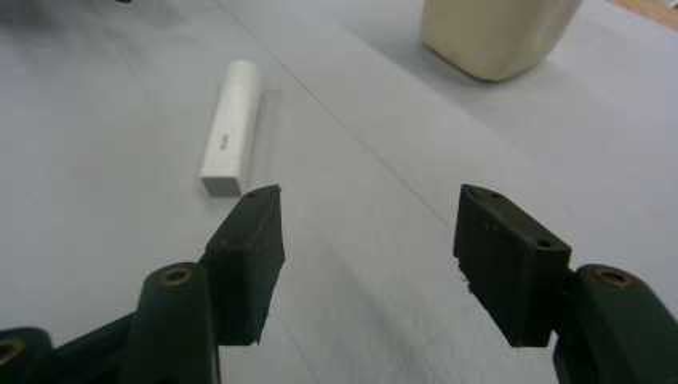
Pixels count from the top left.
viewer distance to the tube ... 190 mm
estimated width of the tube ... 22 mm
